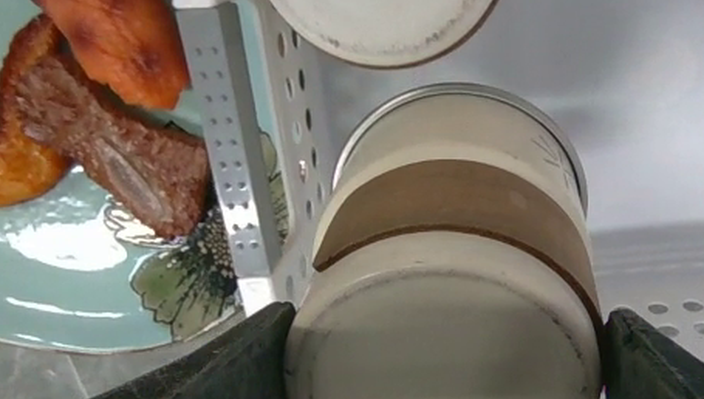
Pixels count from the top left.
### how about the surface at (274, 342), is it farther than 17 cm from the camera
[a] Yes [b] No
[b] No

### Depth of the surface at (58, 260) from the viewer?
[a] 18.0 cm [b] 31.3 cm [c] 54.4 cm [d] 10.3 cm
[b] 31.3 cm

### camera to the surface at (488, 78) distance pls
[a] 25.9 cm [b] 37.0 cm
[a] 25.9 cm

